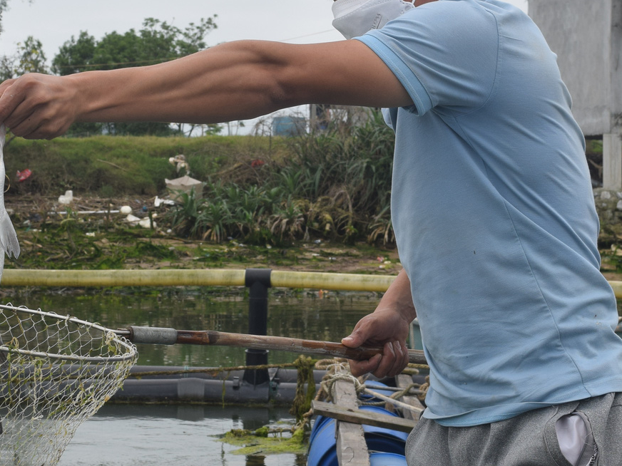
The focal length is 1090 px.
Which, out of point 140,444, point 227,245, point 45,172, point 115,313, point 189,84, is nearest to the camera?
point 189,84

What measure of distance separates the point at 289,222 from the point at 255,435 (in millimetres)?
11406

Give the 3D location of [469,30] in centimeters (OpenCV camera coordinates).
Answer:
(27, -35, 185)

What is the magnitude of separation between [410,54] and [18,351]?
1.43 metres

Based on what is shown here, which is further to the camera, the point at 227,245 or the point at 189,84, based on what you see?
the point at 227,245

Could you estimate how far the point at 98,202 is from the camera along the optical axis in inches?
792

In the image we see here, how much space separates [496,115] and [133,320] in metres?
10.7

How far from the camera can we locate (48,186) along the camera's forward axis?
66.2ft

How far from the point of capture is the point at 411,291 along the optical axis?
2182 millimetres

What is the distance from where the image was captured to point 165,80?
68.9 inches

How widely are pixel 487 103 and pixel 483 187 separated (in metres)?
0.15

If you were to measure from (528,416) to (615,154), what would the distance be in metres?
19.8

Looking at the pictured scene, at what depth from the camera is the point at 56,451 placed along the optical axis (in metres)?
3.27

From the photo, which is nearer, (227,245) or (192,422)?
(192,422)

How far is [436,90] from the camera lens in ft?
5.99

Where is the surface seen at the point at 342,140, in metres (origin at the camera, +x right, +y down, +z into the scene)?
(0.57, -1.66, 19.43)

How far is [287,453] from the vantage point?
623cm

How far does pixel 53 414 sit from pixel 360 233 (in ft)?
49.1

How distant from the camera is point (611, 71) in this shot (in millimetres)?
20700

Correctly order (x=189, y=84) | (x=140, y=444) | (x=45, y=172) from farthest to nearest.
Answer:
(x=45, y=172) > (x=140, y=444) > (x=189, y=84)

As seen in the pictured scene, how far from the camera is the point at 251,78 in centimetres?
177

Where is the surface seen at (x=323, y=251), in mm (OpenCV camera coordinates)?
(192, 293, 17012)

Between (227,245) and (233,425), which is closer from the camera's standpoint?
(233,425)
